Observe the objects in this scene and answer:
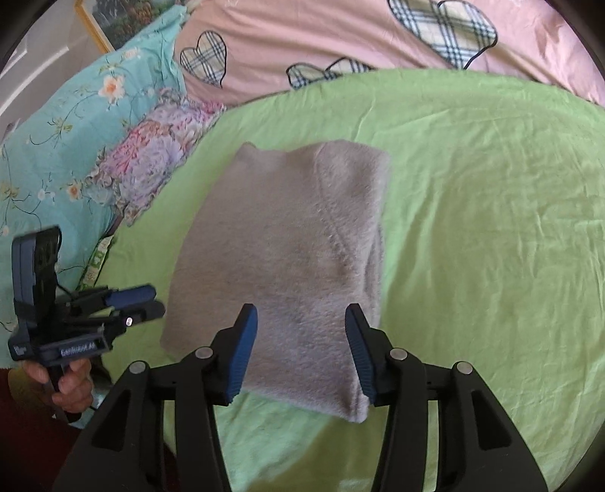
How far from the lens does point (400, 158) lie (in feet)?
0.87

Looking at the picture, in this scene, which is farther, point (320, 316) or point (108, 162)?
point (108, 162)

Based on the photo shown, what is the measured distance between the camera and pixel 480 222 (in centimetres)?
17.4

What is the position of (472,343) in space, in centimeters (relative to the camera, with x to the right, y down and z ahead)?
(12.6, 6.8, 12.2)

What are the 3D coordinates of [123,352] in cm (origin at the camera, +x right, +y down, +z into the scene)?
(-28.2, 16.8, 26.7)

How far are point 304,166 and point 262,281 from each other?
13.7cm

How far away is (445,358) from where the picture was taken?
128mm

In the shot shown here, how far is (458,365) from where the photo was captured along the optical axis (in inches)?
2.45

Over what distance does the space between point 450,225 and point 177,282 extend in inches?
11.53

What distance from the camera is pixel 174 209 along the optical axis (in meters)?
0.43

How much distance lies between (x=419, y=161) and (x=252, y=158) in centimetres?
23.0

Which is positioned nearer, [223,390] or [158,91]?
[223,390]

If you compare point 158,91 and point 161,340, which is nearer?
point 161,340

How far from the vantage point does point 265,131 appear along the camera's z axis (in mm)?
419

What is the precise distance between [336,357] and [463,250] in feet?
0.48

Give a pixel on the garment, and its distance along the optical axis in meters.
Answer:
[295,246], 0.188 meters

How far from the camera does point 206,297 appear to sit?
208 mm

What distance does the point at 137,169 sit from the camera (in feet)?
1.62
